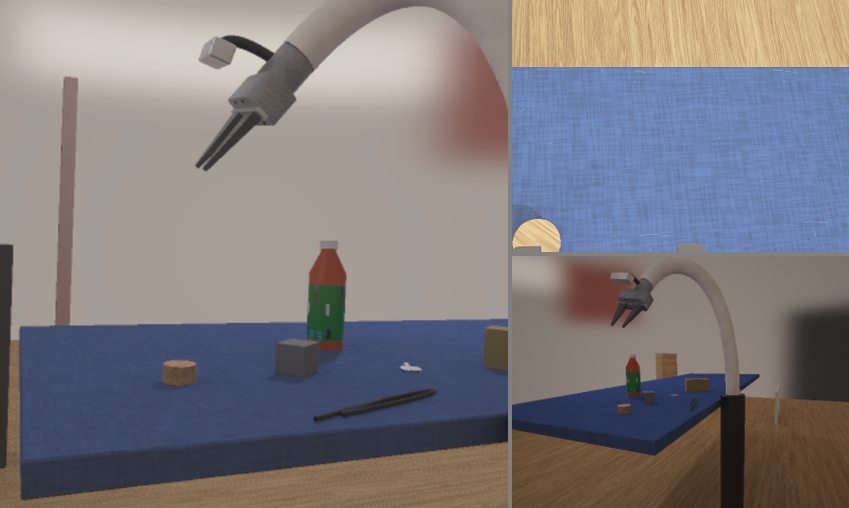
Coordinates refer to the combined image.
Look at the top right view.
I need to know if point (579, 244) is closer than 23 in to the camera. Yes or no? yes
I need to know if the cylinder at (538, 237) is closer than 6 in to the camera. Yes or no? no
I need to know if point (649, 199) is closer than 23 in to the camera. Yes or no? yes
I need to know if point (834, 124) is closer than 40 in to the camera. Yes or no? yes
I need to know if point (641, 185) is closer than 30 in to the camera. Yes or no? yes
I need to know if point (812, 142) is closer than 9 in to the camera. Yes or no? no
